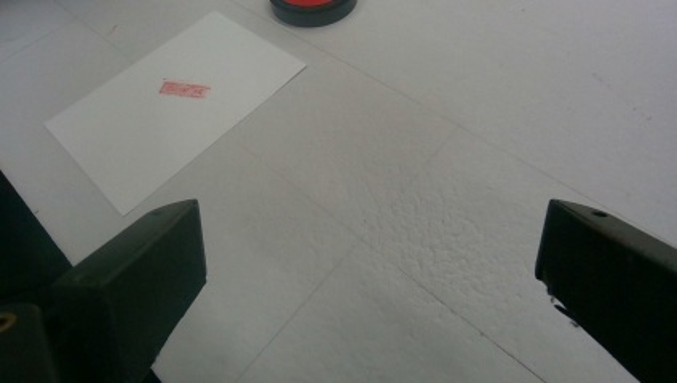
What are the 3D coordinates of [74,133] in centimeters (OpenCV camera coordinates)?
(-17.1, -3.7, 22.4)

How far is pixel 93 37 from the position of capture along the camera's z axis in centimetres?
26.9

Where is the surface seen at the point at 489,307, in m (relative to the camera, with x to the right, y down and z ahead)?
(0.069, 0.053, 0.157)

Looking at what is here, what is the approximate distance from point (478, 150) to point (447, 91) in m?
0.047

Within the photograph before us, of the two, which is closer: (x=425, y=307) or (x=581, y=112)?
(x=425, y=307)

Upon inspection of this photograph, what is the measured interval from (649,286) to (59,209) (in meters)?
0.255

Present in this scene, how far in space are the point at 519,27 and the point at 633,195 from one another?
0.136 m

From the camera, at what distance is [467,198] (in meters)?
0.183

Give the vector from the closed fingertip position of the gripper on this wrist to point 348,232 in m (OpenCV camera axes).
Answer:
(-0.003, 0.015, 0.067)

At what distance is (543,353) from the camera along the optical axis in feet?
0.482

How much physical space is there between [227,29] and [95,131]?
118 millimetres

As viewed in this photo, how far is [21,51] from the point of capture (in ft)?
0.872

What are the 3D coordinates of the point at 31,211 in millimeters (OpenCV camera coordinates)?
(-177, 12, 199)

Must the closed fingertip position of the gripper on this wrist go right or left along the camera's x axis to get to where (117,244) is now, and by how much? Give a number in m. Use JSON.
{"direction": "left", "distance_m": 0.052}

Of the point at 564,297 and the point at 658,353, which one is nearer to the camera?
the point at 658,353

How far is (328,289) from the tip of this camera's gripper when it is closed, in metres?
0.069

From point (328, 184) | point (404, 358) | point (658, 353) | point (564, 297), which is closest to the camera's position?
point (658, 353)

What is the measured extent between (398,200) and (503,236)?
0.180ft

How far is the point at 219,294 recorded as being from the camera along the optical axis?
6.65 inches

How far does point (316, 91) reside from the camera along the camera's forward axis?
0.742 ft

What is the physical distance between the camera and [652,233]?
0.549 feet

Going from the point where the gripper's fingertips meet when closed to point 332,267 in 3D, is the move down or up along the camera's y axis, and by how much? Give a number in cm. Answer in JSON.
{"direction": "down", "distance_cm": 3.1}

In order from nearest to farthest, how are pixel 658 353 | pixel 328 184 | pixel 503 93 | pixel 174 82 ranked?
pixel 658 353 < pixel 328 184 < pixel 503 93 < pixel 174 82

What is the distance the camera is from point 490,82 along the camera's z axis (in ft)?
0.720

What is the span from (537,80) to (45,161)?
1.025 ft

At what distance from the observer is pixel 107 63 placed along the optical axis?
0.254 metres

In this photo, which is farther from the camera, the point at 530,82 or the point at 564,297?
the point at 530,82
